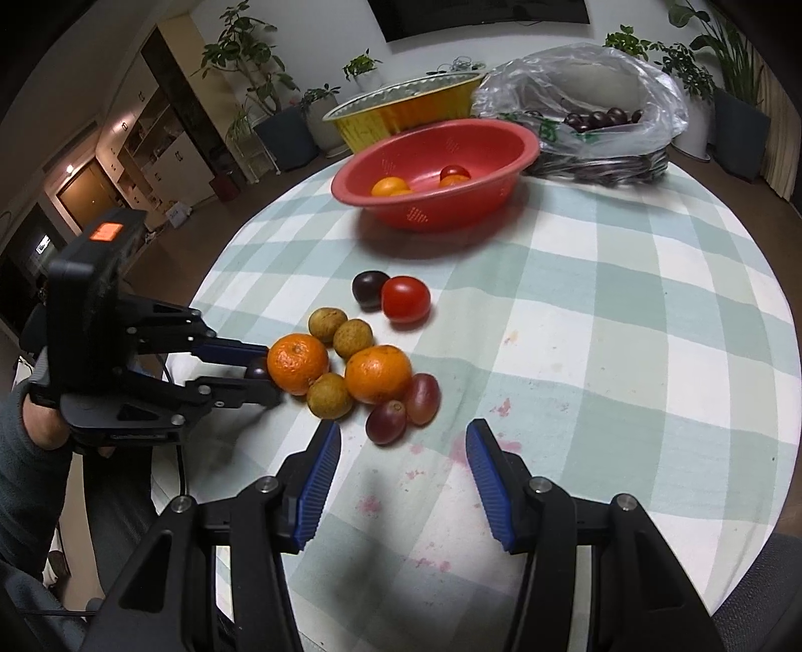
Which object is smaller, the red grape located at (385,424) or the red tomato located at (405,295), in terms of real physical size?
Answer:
the red grape
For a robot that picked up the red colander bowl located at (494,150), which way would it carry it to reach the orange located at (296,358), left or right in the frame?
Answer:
left
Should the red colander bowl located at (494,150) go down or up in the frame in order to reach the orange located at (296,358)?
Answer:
down
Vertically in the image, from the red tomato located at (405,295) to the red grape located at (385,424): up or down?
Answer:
down
